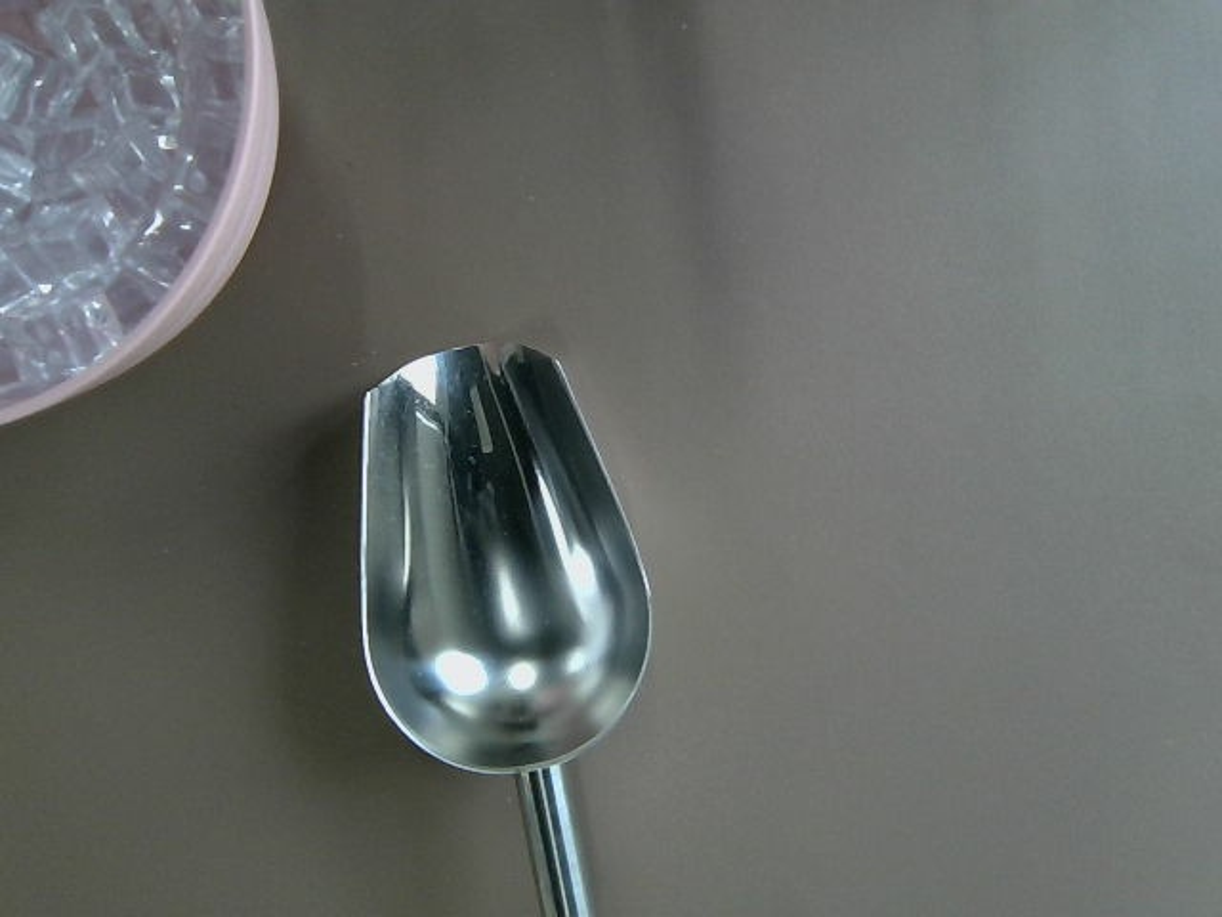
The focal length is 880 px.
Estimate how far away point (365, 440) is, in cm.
31.2
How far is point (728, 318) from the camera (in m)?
0.34
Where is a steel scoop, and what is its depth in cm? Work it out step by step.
Position in the image: (503, 581)
Endpoints: (365, 634), (648, 627)
Size in pixels = √((648 - 365)² + (634 - 627)²) = 283 px
Real size ≈ 9.7 cm
Distance = focal length · real size / size in pixels = 880 · 9.7 / 283 = 30.2 cm
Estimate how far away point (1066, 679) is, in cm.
35.2
